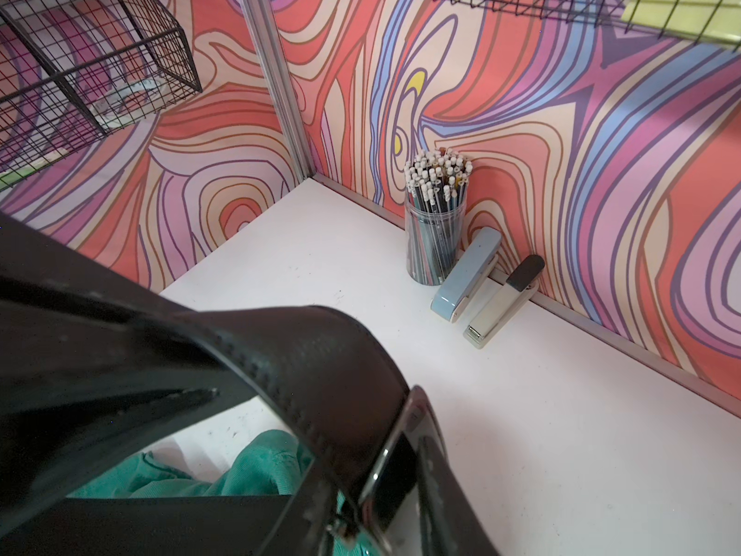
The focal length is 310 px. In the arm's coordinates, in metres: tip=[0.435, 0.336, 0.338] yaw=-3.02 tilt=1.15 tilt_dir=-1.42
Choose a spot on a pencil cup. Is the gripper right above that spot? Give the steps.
Pencil cup: at (431, 228)
Spot straight below the gripper: (401, 524)
Offset right in the picture ≈ 0.052 m
Offset up in the picture ≈ 0.302 m
Picture right, in the arm's axes = (cos(yaw), sin(yaw)) = (cos(-3.02), sin(-3.02)) = (-0.993, -0.121)
Picture up, in the arm's axes = (-sin(yaw), cos(yaw)) = (0.121, -0.993)
Move = offset right · picture right + offset up · picture up = 0.052 · (-0.993, -0.121) + 0.302 · (0.121, -0.993) = (-0.015, -0.306) m
Goal = tip + move = (0.435, 0.336) + (-0.015, -0.306) = (0.420, 0.030) m
Length of the move = √((-0.015)² + (-0.306)²) = 0.306 m
Lined up (within 0.02 m)? 0.306 ≥ 0.02, so no
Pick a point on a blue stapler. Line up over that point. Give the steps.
Blue stapler: at (474, 265)
Spot straight below the gripper: (401, 524)
Offset right in the picture ≈ 0.120 m
Offset up in the picture ≈ 0.292 m
Picture right, in the arm's axes = (cos(yaw), sin(yaw)) = (cos(-3.02), sin(-3.02)) = (-0.993, -0.121)
Picture up, in the arm's axes = (-sin(yaw), cos(yaw)) = (0.121, -0.993)
Move = offset right · picture right + offset up · picture up = 0.120 · (-0.993, -0.121) + 0.292 · (0.121, -0.993) = (-0.084, -0.304) m
Goal = tip + move = (0.435, 0.336) + (-0.084, -0.304) = (0.351, 0.032) m
Length of the move = √((-0.084)² + (-0.304)²) = 0.315 m
Already lined up (within 0.02 m)? 0.315 ≥ 0.02, so no
